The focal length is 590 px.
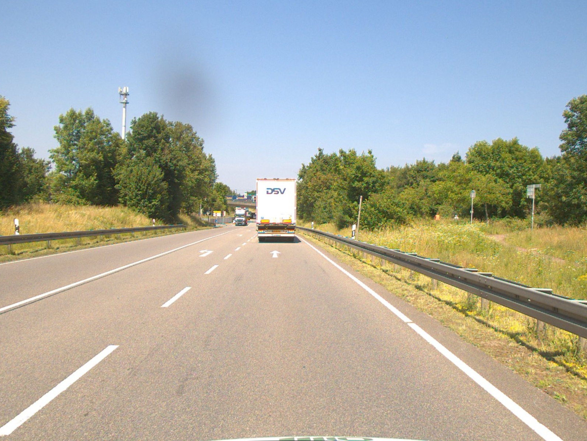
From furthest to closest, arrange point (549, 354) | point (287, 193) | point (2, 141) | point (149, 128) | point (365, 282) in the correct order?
point (149, 128)
point (2, 141)
point (287, 193)
point (365, 282)
point (549, 354)

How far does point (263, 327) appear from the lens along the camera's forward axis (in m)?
8.40

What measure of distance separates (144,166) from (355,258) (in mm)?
49760

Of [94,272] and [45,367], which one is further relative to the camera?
[94,272]

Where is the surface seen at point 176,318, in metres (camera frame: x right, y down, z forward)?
(-1.78, 1.42, 9.01)

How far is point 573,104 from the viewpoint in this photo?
45653 millimetres

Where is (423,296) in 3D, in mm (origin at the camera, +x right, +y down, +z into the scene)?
(2469, 1360, 11220)

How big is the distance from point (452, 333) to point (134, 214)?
5822 cm

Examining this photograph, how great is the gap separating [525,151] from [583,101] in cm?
1693

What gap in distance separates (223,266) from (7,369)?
12.7m

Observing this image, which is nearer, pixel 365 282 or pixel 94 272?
pixel 365 282

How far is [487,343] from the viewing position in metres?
7.16

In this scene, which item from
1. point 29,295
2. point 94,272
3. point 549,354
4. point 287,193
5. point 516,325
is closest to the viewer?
point 549,354

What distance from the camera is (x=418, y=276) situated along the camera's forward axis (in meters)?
14.2

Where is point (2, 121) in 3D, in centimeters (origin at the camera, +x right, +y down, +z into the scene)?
(-2448, -788, 4974)

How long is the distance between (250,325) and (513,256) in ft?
48.3

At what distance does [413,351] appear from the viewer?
683cm

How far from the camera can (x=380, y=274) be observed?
1579 cm

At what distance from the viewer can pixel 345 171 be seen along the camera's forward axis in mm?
53507

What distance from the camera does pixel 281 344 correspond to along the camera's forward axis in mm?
7180

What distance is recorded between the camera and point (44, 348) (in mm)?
6860

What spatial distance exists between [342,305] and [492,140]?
59255 millimetres

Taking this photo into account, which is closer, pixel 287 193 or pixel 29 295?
pixel 29 295
